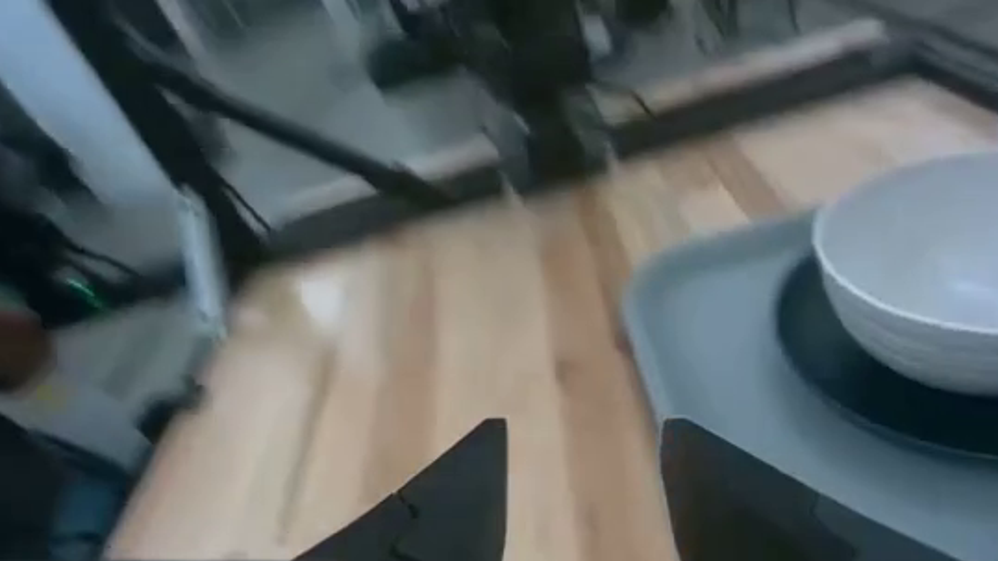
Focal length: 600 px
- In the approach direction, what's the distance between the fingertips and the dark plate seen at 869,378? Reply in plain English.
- Along the tool axis, the dark plate seen at 869,378 sits beyond the tool tip by 18.6 centimetres.
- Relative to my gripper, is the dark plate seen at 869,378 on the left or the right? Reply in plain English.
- To center on the dark plate seen at 869,378, the arm must translate right.
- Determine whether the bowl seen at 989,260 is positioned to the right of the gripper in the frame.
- Yep
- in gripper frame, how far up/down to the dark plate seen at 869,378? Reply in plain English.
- The gripper's vertical error to the dark plate seen at 869,378, expressed in its own frame, is 7.3 centimetres down.
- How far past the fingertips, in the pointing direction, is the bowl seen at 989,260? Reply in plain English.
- The remaining forward travel before the fingers are even with the bowl seen at 989,260 is 21.9 centimetres.
